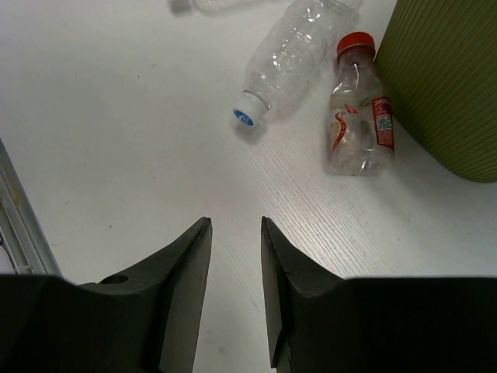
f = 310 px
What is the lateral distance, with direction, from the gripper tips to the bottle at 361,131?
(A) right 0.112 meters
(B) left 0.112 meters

A

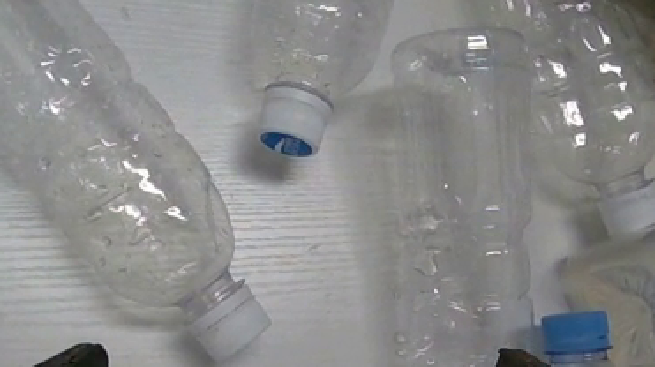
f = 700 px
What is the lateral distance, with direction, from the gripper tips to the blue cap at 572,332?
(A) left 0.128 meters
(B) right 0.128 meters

B

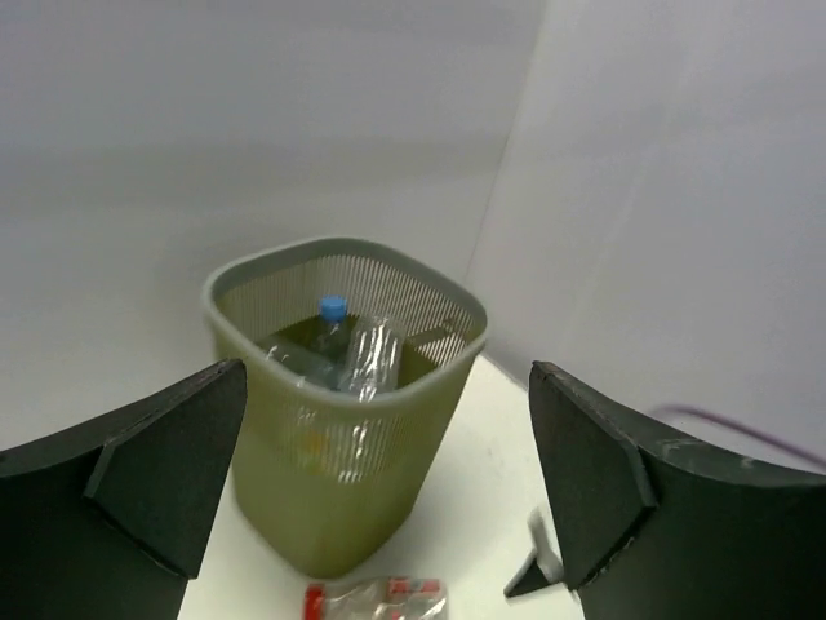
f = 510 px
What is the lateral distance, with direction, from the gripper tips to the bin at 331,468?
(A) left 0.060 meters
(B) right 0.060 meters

A

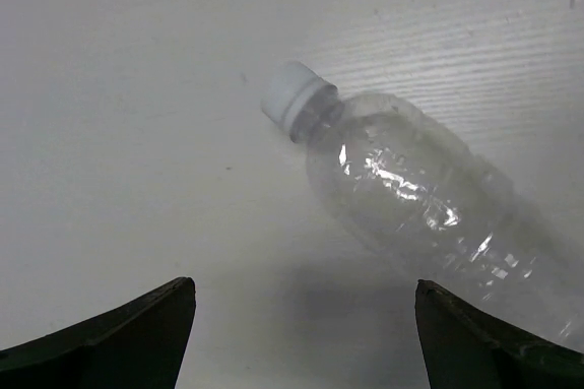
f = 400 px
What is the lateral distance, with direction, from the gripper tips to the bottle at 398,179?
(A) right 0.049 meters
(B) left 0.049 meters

A

